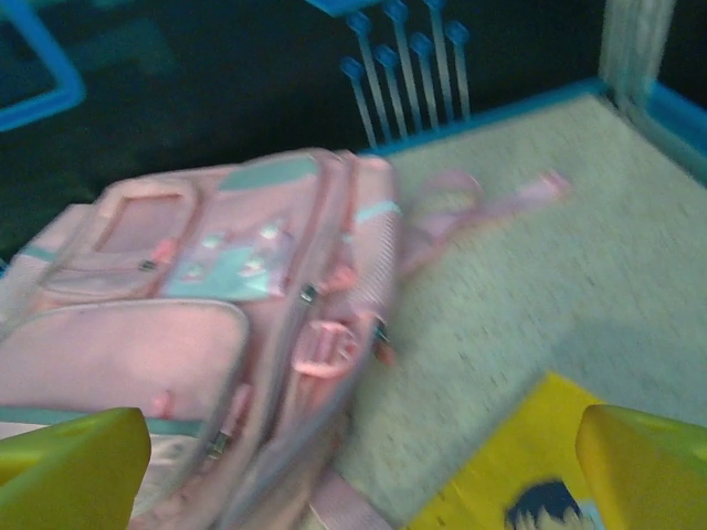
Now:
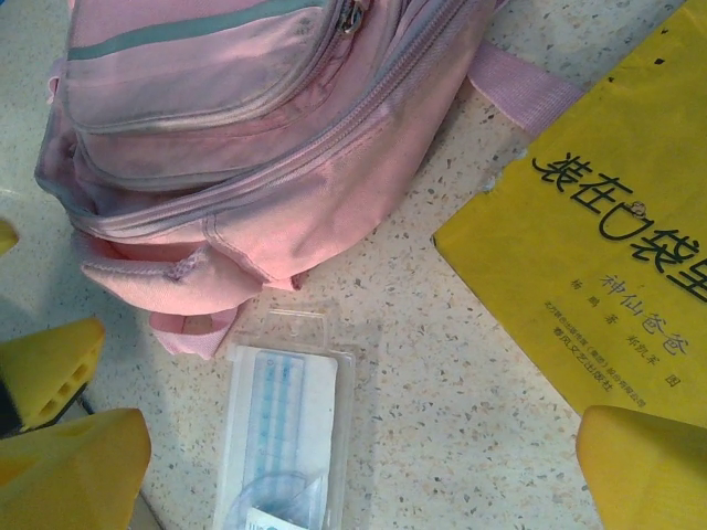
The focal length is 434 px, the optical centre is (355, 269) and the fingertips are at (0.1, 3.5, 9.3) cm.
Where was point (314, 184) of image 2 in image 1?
out of view
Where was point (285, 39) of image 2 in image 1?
[159, 458]
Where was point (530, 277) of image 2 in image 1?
out of view
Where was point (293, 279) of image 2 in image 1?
out of view
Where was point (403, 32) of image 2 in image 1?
[254, 481]
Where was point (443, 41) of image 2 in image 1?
[284, 489]
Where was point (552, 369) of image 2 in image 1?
out of view
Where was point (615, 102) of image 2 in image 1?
out of view
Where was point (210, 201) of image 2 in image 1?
out of view
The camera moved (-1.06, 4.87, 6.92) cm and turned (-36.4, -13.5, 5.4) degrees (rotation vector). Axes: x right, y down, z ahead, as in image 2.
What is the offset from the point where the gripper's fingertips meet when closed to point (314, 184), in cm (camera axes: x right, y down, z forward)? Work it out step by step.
In image 1: out of view, so can't triangulate
Depth ≈ 18.2 cm
Right of the camera = (x − centre x) × depth / focal length = (314 − 355) × 18.2 / 434 = -1.7 cm
Down from the camera = (y − centre y) × depth / focal length = (184 − 269) × 18.2 / 434 = -3.6 cm
Offset = (right, down, depth) − fingertips = (-1.7, -3.6, 18.2) − (0.1, 3.5, 9.3) = (-1.8, -7.1, 8.9) cm
Is that point where the fingertips would close? no
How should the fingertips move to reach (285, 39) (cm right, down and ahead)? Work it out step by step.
In image 1: (159, 458)
Lens distortion: small
Corrected for the turn = (159, 458) rotated by (36.4, 13.5, -5.4) degrees = (287, 177)
Shift in y = 177 − 39 = 138 px
Pixels from centre = 177 − 269 = -92 px
Depth = (focal length × move down − pixels from centre × move ahead) / shift = (434 × 4.87 − (-92) × 6.92) / 138 = (2113.58 − (-636.64)) / 138 = 2750.22 / 138 = 19.9 cm
Right of the camera = (x − centre x) × depth / focal length = (285 − 355) × 19.9 / 434 = -3.2 cm
Down from the camera = (y − centre y) × depth / focal length = (39 − 269) × 19.9 / 434 = -10.5 cm
Offset = (right, down, depth) − fingertips = (-3.2, -10.5, 19.9) − (0.1, 3.5, 9.3) = (-3.3, -14.0, 10.6) cm
Is that point where the fingertips would close? no
